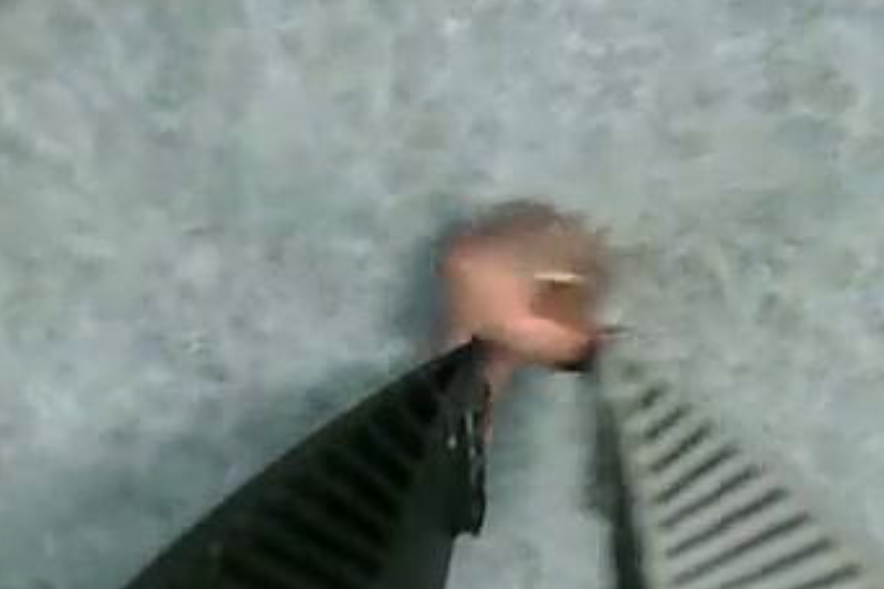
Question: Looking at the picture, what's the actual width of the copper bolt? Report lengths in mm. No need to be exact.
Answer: 19

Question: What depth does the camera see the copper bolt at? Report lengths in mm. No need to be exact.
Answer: 119

